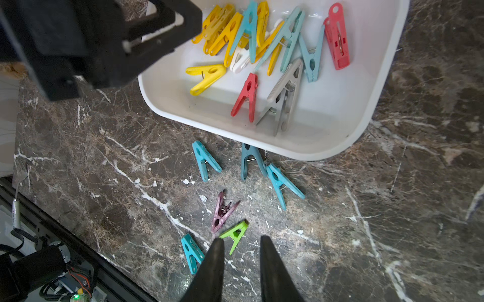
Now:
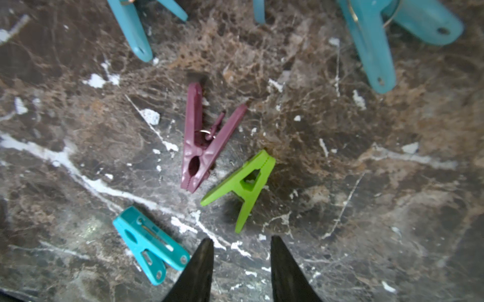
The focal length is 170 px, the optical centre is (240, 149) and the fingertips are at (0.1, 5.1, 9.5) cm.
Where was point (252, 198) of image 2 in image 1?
[237, 240]
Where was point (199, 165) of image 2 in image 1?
[218, 222]
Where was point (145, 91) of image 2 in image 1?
[203, 189]
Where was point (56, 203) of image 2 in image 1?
[155, 225]
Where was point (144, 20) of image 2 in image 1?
[207, 166]
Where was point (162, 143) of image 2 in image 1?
[206, 209]
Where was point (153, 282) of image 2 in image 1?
[191, 272]
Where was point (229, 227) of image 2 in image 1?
[228, 252]
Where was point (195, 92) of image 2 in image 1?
[221, 193]
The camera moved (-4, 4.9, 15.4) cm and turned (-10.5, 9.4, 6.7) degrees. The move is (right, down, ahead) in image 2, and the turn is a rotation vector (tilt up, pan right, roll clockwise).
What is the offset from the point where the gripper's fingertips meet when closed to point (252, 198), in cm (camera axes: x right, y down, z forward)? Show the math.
In image 1: (237, 240)
Lens distortion: small
Without the rotation = (237, 240) rotated by (10.5, -9.4, -6.7) degrees = (218, 205)
Parallax in x = 218 − 252 = -34 px
Pixels from centre = 218 − 240 = -22 px
Depth = (focal length × move right − pixels from centre × move ahead) ÷ parallax = (170 × (-4) − (-22) × 15.4) ÷ (-34) = (-680 − (-338.8)) ÷ (-34) = -341.2 ÷ (-34) = 10.0 cm
Right of the camera ≈ 0.7 cm
Down from the camera ≈ 2.6 cm
Offset = (right, down, depth) − fingertips = (0.7, 2.6, 10.0) − (0.1, 5.1, 9.5) = (0.6, -2.5, 0.5) cm
If I closed now, would that point be between the fingertips? no
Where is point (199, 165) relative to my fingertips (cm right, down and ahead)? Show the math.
In image 1: (218, 222)
Lens distortion: small, but non-square pixels can throw off triangulation
Depth by eye ≈ 9.7 cm
Right of the camera = (x − centre x) × depth ÷ focal length = (199 − 240) × 9.7 ÷ 170 = -2.3 cm
Down from the camera = (y − centre y) × depth ÷ focal length = (165 − 149) × 9.7 ÷ 170 = 0.9 cm
Offset = (right, down, depth) − fingertips = (-2.3, 0.9, 9.7) − (0.1, 5.1, 9.5) = (-2.4, -4.2, 0.2) cm
If I closed now, would that point be between the fingertips? no
